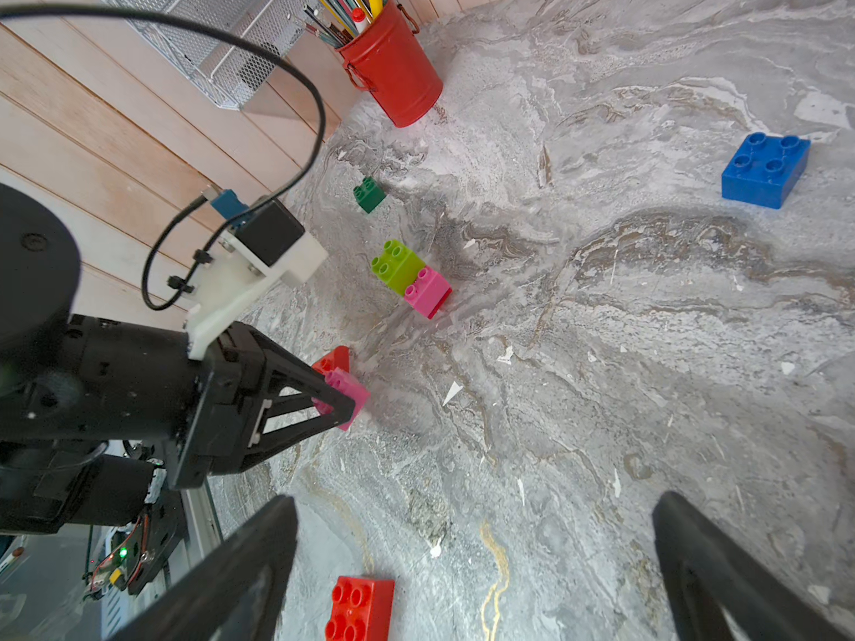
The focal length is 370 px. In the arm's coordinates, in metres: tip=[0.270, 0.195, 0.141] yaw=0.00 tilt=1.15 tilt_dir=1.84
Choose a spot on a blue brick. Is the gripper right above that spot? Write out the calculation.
Blue brick: pixel (767, 166)
Going straight down, the gripper lands at: (612, 550)
Offset right in the image ≈ 0.128 m
Offset up in the image ≈ 0.171 m
Image right, in the arm's axes = (cos(yaw), sin(yaw)) = (cos(0.00), sin(0.00)) = (1.000, 0.000)
Image up, in the arm's axes = (-sin(yaw), cos(yaw)) = (0.000, 1.000)
Move = offset right × image right + offset up × image up = 0.128 × (1.000, 0.000) + 0.171 × (0.000, 1.000) = (0.128, 0.171) m
New position = tip + move = (0.270, 0.195) + (0.128, 0.171) = (0.398, 0.366) m
Distance to move = √(0.128² + 0.171²) = 0.214 m
Lined up (within 0.02 m)? 0.214 ≥ 0.02, so no
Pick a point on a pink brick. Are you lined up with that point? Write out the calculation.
Pink brick: pixel (430, 288)
Going straight down, the gripper lands at: (612, 550)
Offset right in the image ≈ -0.102 m
Offset up in the image ≈ 0.167 m
Image right, in the arm's axes = (cos(yaw), sin(yaw)) = (cos(0.00), sin(0.00)) = (1.000, 0.000)
Image up, in the arm's axes = (-sin(yaw), cos(yaw)) = (0.000, 1.000)
Move = offset right × image right + offset up × image up = -0.102 × (1.000, 0.000) + 0.167 × (0.000, 1.000) = (-0.102, 0.167) m
New position = tip + move = (0.270, 0.195) + (-0.102, 0.167) = (0.168, 0.362) m
Distance to move = √((-0.102)² + 0.167²) = 0.196 m
Lined up (within 0.02 m)? 0.196 ≥ 0.02, so no
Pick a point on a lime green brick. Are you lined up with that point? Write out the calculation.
Lime green brick: pixel (397, 265)
Going straight down, the gripper lands at: (612, 550)
Offset right in the image ≈ -0.118 m
Offset up in the image ≈ 0.178 m
Image right, in the arm's axes = (cos(yaw), sin(yaw)) = (cos(0.00), sin(0.00)) = (1.000, 0.000)
Image up, in the arm's axes = (-sin(yaw), cos(yaw)) = (0.000, 1.000)
Move = offset right × image right + offset up × image up = -0.118 × (1.000, 0.000) + 0.178 × (0.000, 1.000) = (-0.118, 0.178) m
New position = tip + move = (0.270, 0.195) + (-0.118, 0.178) = (0.152, 0.373) m
Distance to move = √((-0.118)² + 0.178²) = 0.214 m
Lined up (within 0.02 m)? 0.214 ≥ 0.02, so no
